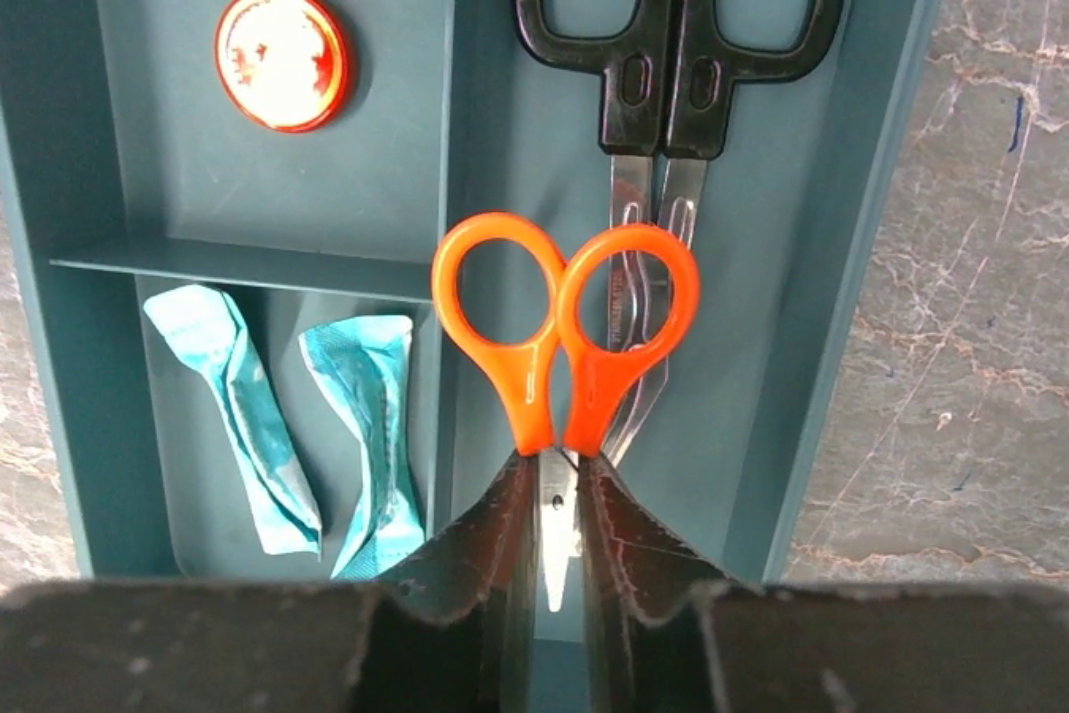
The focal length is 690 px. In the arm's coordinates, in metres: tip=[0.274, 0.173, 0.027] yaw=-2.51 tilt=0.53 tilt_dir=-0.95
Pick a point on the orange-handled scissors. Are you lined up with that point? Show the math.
Orange-handled scissors: pixel (515, 363)
Going straight down, the gripper lands at: (557, 459)
Error right in the image ≈ -0.008 m
Error up in the image ≈ 0.027 m
Image right, in the arm's axes = (cos(yaw), sin(yaw)) = (cos(-2.51), sin(-2.51)) = (-0.807, -0.590)
Image up, in the arm's axes = (-sin(yaw), cos(yaw)) = (0.590, -0.807)
Move = error right * image right + error up * image up = -0.008 * (-0.807, -0.590) + 0.027 * (0.590, -0.807) = (0.022, -0.017) m
New position = tip + move = (0.274, 0.173) + (0.022, -0.017) = (0.296, 0.156) m
Distance to move = sqrt(0.022^2 + (-0.017)^2) = 0.028 m
Lined up (within 0.02 m)? 0.028 >= 0.02, so no
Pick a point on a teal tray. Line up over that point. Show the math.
Teal tray: pixel (165, 197)
Going straight down, the gripper lands at: (557, 459)
Error right in the image ≈ -0.085 m
Error up in the image ≈ 0.055 m
Image right, in the arm's axes = (cos(yaw), sin(yaw)) = (cos(-2.51), sin(-2.51)) = (-0.807, -0.590)
Image up, in the arm's axes = (-sin(yaw), cos(yaw)) = (0.590, -0.807)
Move = error right * image right + error up * image up = -0.085 * (-0.807, -0.590) + 0.055 * (0.590, -0.807) = (0.101, 0.006) m
New position = tip + move = (0.274, 0.173) + (0.101, 0.006) = (0.375, 0.179) m
Distance to move = sqrt(0.101^2 + 0.006^2) = 0.101 m
Lined up to begin with (within 0.02 m)? 0.101 >= 0.02, so no
